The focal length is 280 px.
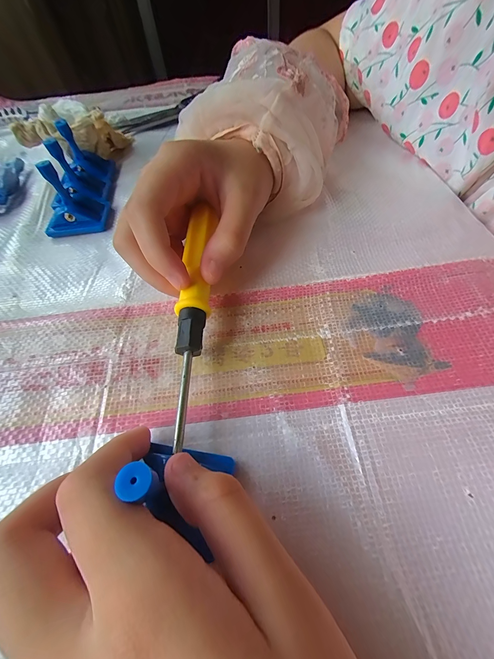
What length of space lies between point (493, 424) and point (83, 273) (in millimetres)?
239

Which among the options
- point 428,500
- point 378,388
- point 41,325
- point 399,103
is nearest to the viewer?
point 428,500

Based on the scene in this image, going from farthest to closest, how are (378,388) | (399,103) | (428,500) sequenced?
(399,103) → (378,388) → (428,500)

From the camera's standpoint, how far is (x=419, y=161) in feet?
0.773

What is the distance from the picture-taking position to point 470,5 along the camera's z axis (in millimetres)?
174

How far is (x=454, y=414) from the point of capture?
0.396 ft

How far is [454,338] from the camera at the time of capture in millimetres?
141

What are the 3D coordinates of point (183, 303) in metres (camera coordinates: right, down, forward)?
(-0.031, -0.013, 0.136)

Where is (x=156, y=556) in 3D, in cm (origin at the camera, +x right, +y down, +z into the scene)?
(-2.1, 5.3, 6.5)

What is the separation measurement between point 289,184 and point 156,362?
14.2 centimetres

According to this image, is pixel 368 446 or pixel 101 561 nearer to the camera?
pixel 101 561

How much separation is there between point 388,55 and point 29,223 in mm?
321

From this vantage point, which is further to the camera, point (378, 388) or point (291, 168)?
point (291, 168)

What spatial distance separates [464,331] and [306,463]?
0.345ft

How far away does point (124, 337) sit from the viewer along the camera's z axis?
0.155m

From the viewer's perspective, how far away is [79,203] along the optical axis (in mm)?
212

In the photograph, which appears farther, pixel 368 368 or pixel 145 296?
pixel 145 296

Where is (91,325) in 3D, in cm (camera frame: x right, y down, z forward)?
(-8.8, -0.2, 15.9)

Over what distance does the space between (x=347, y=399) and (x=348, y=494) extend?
3.8 centimetres

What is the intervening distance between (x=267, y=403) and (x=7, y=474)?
4.61 inches

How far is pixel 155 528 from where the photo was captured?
7.2 cm

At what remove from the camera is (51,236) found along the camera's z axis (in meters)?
0.214

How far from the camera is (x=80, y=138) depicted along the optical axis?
246 millimetres
